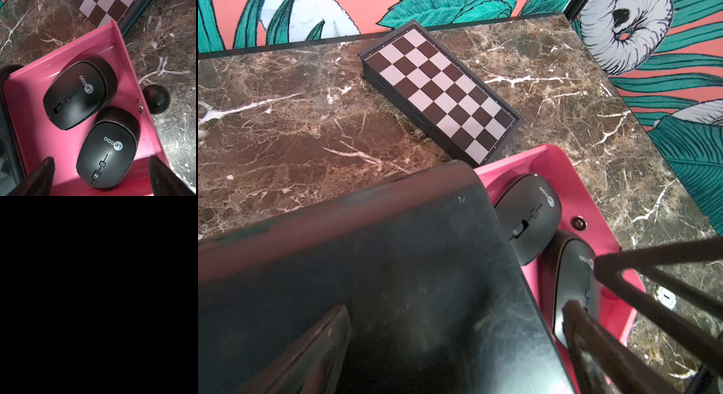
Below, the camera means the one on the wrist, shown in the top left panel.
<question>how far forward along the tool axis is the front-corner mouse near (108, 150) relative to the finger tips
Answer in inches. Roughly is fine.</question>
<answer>1 inch.</answer>
